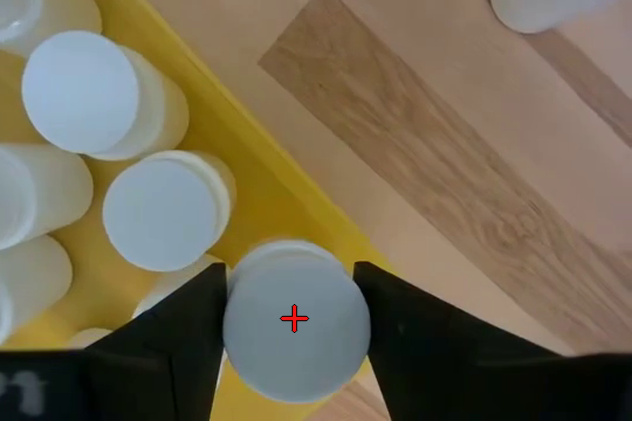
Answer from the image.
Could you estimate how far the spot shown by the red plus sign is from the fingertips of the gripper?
2.0 centimeters.
